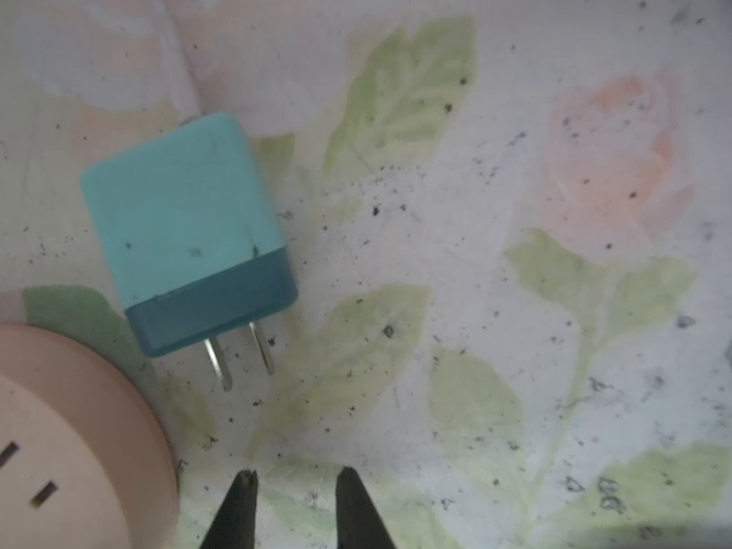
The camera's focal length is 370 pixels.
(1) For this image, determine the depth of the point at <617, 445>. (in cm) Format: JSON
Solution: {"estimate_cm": 12.8}
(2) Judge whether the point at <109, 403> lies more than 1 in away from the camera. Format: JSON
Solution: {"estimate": true}
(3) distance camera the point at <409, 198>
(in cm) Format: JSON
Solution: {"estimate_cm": 11.2}
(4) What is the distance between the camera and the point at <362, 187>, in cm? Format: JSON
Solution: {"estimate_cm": 11.0}
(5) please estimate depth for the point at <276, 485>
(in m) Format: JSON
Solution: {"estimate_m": 0.114}
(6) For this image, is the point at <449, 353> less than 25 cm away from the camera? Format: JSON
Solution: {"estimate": true}
